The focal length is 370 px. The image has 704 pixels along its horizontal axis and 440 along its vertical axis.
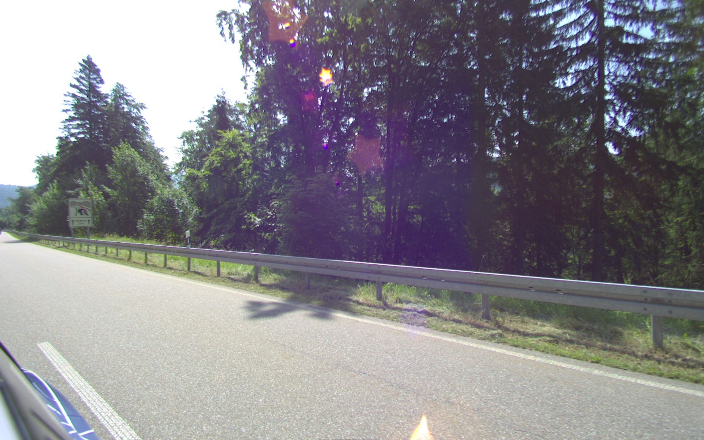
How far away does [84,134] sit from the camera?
5491cm

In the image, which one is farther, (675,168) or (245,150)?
(245,150)

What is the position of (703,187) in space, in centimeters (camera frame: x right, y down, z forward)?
(2151, -181, 2202)

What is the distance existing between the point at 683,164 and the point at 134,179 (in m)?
48.7

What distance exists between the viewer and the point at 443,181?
19468 mm

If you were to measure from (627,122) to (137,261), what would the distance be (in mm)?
26566

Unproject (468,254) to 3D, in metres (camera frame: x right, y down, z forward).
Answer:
(7.46, 2.14, 22.34)

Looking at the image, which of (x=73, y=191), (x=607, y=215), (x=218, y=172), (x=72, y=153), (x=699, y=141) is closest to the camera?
(x=607, y=215)

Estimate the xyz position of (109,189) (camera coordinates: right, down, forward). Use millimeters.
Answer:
(-29961, -3644, 46146)

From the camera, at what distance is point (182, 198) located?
36.5 metres

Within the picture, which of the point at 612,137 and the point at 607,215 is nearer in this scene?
the point at 607,215

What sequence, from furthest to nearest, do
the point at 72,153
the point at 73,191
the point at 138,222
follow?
the point at 72,153
the point at 73,191
the point at 138,222

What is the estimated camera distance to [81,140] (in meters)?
58.3

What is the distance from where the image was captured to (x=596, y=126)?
21975 millimetres

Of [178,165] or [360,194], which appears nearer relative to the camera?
[360,194]

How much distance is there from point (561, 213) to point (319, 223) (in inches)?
831

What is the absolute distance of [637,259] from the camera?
22945mm

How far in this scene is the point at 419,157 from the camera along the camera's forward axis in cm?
2244

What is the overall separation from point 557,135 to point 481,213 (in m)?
6.26

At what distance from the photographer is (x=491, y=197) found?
26.4 metres

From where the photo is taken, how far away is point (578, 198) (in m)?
24.8

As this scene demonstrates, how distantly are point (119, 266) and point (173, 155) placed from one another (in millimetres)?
63468

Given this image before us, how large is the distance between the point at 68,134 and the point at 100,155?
9.35 metres
